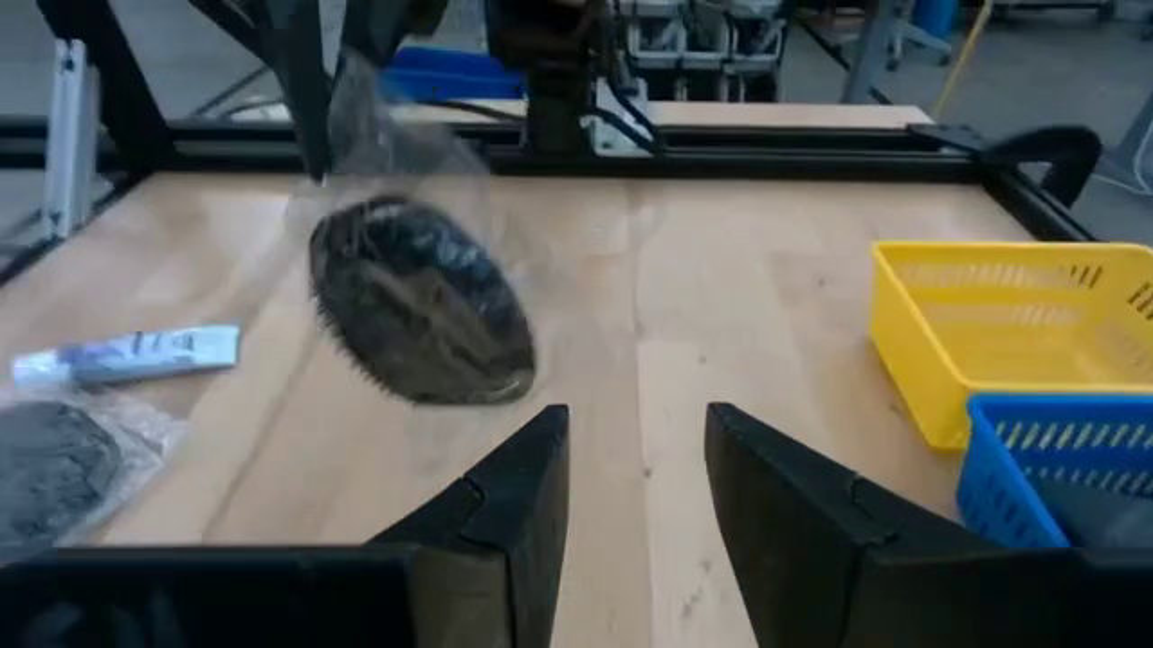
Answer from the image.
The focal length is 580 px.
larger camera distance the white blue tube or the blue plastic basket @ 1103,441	The white blue tube.
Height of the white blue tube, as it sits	2cm.
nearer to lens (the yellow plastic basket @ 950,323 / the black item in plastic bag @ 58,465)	The black item in plastic bag.
